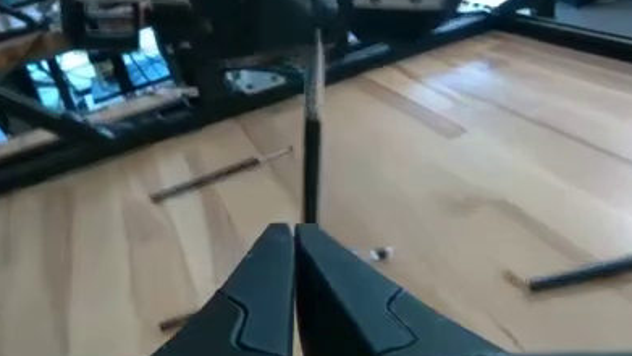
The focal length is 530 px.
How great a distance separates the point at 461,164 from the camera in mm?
430

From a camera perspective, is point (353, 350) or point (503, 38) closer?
point (353, 350)

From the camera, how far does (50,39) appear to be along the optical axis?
136.9cm

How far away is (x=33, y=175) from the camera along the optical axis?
53.9 centimetres

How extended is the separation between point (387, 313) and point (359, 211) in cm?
32.8

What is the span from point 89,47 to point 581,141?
36.7 cm

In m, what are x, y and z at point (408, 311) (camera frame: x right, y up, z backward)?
(0.012, -0.017, -0.072)

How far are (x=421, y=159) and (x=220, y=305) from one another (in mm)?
391

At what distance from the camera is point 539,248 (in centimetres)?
33.4

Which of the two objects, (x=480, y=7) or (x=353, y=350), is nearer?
(x=353, y=350)

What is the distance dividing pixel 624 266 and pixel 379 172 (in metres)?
0.183

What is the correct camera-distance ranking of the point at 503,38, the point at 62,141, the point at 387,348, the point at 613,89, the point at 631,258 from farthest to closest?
the point at 503,38 → the point at 62,141 → the point at 613,89 → the point at 631,258 → the point at 387,348

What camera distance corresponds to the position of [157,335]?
0.319 metres

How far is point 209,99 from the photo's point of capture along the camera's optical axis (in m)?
0.597

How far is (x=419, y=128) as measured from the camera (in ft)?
1.617

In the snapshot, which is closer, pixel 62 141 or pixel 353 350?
pixel 353 350

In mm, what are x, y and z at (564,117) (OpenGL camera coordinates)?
(206, 51, -467)

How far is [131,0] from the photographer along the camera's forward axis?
0.216 metres

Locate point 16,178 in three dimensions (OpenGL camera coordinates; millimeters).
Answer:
(-323, -1, -533)

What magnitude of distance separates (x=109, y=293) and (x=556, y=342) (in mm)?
277

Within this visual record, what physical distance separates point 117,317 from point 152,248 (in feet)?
0.243

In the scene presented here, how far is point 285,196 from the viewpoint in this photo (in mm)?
433

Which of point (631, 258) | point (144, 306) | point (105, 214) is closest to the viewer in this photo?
point (631, 258)
